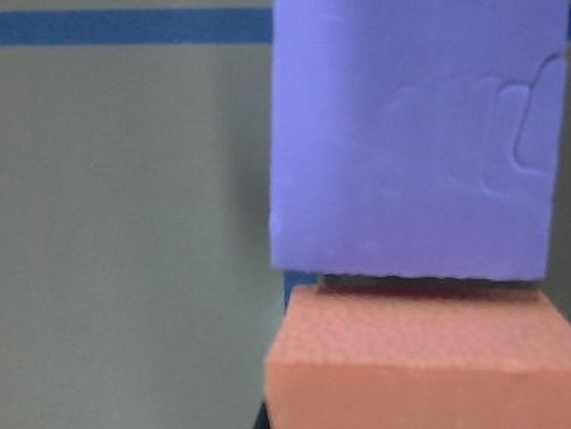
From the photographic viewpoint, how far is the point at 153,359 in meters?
0.224

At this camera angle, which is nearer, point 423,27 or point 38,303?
point 423,27

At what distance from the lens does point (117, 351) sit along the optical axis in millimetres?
226

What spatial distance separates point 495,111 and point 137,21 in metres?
0.116

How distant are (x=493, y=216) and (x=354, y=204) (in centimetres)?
2.8

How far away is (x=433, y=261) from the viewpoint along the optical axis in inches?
5.58

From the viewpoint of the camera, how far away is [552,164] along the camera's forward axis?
0.135m

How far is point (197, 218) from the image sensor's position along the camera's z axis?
0.214m

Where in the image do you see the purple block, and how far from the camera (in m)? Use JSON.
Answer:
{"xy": [415, 128], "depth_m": 0.139}

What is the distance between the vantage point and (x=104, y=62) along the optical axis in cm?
21.2

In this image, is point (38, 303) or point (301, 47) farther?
point (38, 303)

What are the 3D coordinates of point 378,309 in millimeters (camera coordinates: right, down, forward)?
(19, 20, 144)

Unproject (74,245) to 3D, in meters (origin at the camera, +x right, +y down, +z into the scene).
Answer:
(-0.064, 0.009, 0.223)

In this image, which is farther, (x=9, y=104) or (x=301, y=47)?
(x=9, y=104)

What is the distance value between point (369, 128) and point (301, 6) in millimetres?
27

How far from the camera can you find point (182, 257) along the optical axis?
21.7 centimetres

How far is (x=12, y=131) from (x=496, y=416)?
0.168 m

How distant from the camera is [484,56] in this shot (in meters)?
0.134
